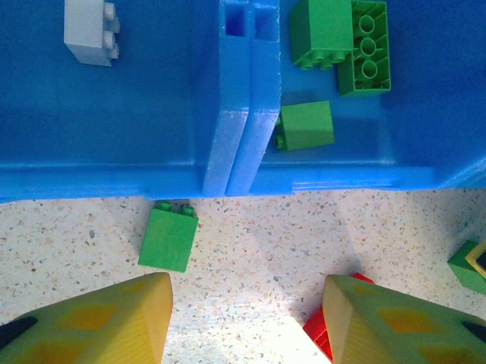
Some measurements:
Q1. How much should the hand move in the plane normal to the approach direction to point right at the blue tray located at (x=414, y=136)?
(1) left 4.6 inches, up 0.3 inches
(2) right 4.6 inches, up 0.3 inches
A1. (2) right 4.6 inches, up 0.3 inches

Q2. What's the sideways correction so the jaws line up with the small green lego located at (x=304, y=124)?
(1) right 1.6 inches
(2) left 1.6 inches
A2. (1) right 1.6 inches

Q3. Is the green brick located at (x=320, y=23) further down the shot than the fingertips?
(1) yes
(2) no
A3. (2) no

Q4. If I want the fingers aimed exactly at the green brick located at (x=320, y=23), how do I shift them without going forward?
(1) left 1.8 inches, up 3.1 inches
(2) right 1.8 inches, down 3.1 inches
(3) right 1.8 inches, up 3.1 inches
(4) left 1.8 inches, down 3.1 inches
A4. (3) right 1.8 inches, up 3.1 inches

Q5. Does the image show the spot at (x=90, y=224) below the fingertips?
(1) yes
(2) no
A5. (2) no

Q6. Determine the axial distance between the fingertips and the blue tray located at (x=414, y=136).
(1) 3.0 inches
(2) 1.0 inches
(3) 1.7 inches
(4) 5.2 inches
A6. (4) 5.2 inches

